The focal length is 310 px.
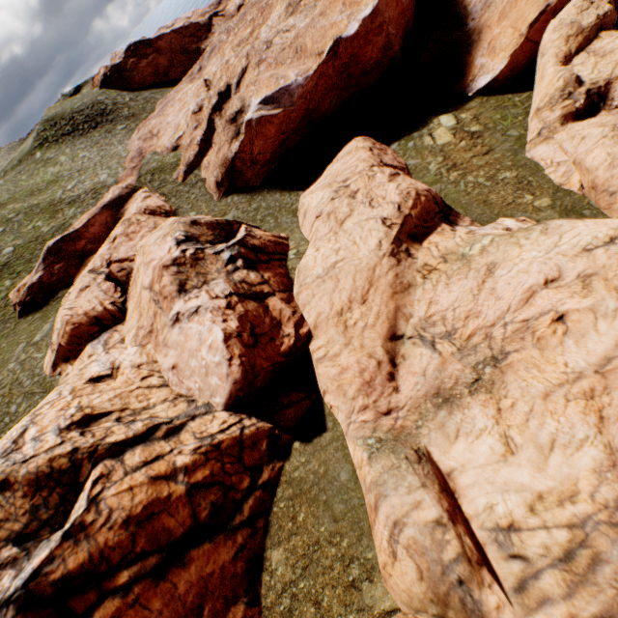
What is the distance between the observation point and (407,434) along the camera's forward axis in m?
14.8

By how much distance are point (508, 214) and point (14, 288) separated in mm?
45568

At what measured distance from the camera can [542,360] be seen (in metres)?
12.3

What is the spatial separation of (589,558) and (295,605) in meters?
10.7

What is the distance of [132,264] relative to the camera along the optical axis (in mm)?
27250

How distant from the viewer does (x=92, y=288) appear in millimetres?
24719

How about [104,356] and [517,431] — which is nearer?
[517,431]

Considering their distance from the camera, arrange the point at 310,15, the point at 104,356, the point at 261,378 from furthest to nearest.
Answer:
the point at 310,15 > the point at 104,356 > the point at 261,378

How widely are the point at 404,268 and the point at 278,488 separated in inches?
541

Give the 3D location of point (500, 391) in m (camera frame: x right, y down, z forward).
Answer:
(8.09, 3.48, 13.04)

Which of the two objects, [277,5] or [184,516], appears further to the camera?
[277,5]

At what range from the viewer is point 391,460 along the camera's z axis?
13250 mm

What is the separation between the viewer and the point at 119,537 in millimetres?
11938

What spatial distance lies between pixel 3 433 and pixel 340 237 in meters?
26.6

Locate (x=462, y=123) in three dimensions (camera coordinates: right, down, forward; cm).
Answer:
(1385, -1682, 2795)

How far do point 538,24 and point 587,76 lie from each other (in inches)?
300

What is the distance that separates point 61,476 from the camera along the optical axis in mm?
13148

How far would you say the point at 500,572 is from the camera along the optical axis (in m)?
10.6

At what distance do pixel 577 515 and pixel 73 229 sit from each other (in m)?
41.9

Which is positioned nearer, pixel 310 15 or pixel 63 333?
pixel 63 333

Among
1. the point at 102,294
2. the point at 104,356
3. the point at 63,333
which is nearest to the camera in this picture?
the point at 104,356

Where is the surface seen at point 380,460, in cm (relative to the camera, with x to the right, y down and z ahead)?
(316, 663, 1356)

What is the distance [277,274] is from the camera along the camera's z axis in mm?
20781
